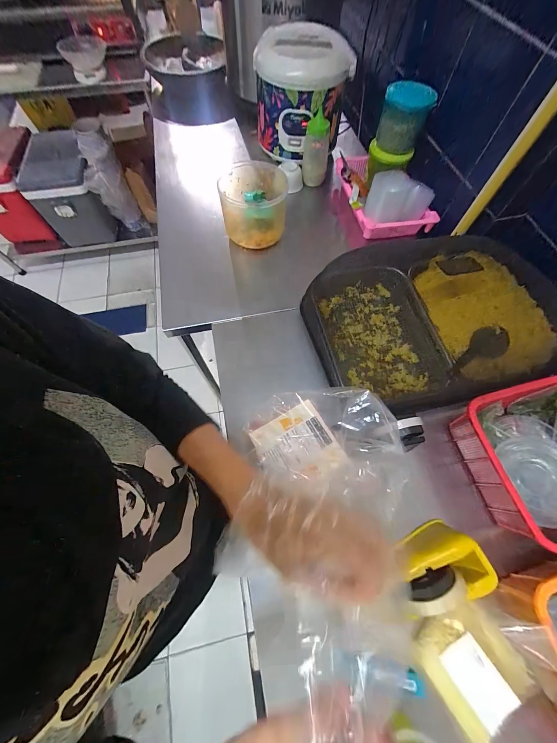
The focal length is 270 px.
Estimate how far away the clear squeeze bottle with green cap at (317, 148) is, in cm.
75.6
